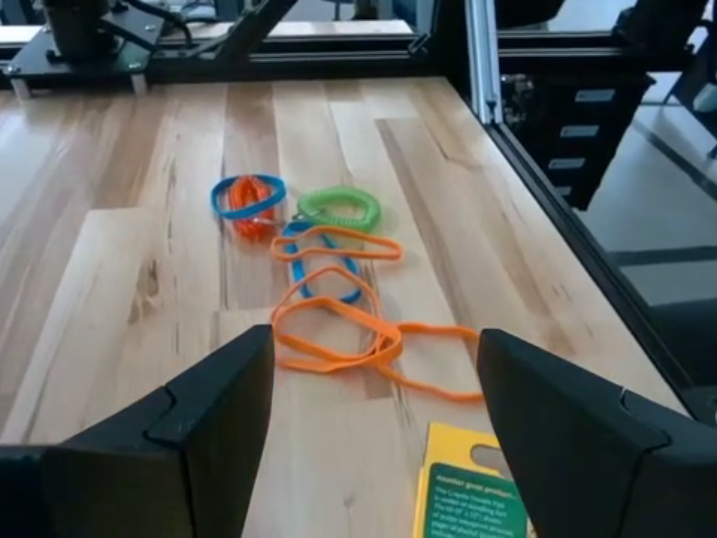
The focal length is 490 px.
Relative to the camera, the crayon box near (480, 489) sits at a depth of 0.191 m.
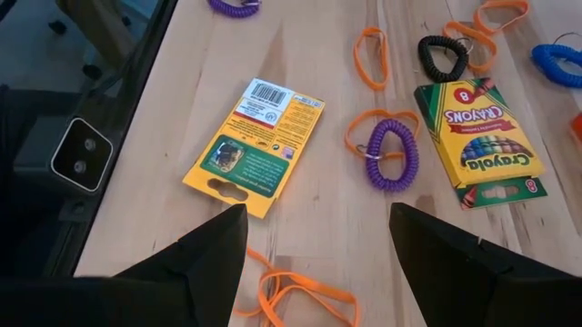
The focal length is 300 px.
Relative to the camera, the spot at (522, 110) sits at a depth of 0.264 m.
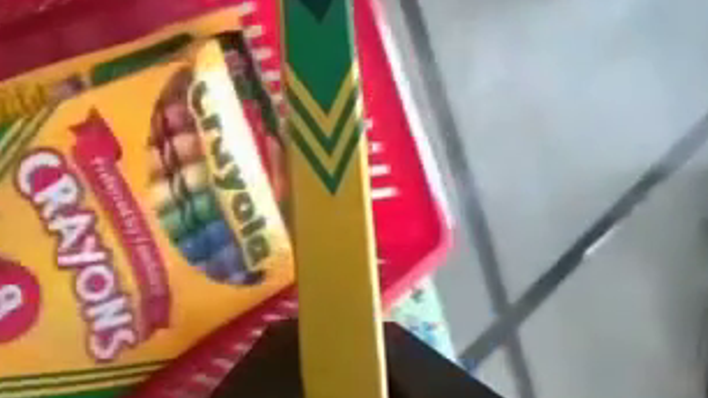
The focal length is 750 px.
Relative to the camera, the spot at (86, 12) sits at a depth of 0.178 m.
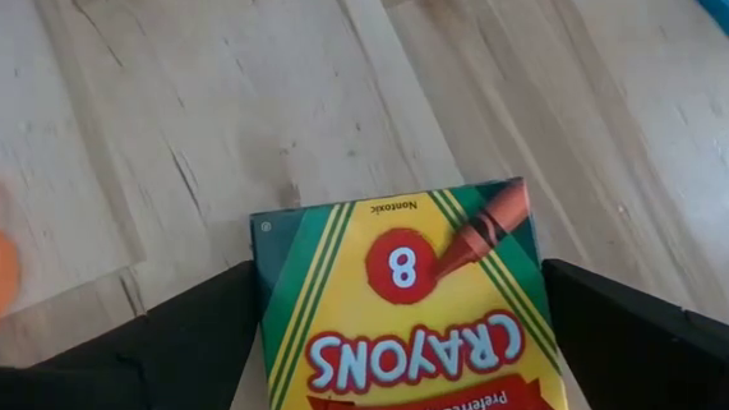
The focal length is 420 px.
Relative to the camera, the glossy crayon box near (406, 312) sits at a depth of 0.089 m.
